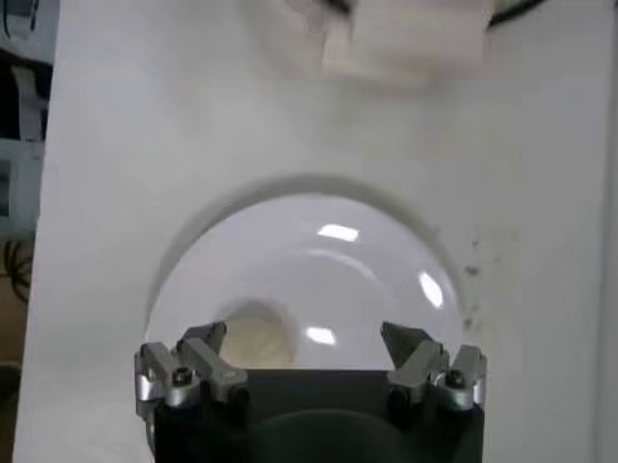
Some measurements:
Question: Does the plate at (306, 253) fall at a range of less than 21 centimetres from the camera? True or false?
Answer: False

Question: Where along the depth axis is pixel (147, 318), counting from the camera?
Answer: 37.6 centimetres or so.

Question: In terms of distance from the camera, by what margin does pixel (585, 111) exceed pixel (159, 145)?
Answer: Estimated 6.4 centimetres.

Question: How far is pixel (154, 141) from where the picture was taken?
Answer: I'd estimate 38.1 centimetres.

